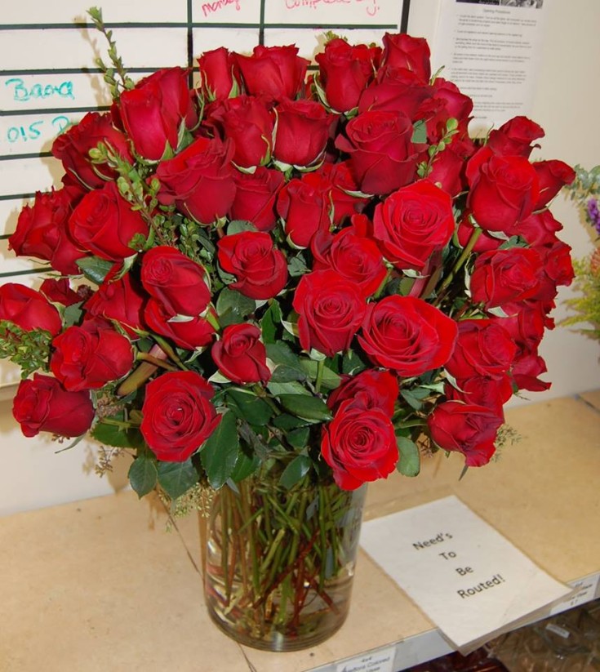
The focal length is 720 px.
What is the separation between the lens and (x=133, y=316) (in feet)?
1.94

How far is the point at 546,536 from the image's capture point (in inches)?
42.6

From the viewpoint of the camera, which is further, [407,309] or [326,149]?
[326,149]

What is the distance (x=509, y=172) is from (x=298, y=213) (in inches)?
6.9

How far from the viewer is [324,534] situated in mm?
753

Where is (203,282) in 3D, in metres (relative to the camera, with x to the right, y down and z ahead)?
(-0.07, -0.04, 0.55)

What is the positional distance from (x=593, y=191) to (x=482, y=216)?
54 cm

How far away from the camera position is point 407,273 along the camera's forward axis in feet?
1.98

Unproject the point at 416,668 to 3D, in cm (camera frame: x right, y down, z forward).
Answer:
(17, 47, 102)

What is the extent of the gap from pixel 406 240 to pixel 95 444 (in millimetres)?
727

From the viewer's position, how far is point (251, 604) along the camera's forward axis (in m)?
0.81

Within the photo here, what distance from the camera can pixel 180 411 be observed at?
0.55 meters

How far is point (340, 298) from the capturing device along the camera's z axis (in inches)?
21.2

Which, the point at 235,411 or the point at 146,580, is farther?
the point at 146,580

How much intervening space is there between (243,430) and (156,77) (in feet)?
1.02

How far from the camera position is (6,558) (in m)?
0.99

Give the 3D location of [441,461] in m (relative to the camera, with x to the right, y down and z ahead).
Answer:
(0.24, 0.22, 1.23)

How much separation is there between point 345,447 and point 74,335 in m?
0.23

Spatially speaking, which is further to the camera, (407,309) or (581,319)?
(581,319)

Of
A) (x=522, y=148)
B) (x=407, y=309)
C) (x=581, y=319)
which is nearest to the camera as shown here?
(x=407, y=309)

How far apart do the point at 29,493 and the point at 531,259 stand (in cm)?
84

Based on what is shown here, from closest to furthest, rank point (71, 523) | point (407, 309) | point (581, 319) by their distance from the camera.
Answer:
point (407, 309) < point (71, 523) < point (581, 319)

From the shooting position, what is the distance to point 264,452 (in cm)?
64
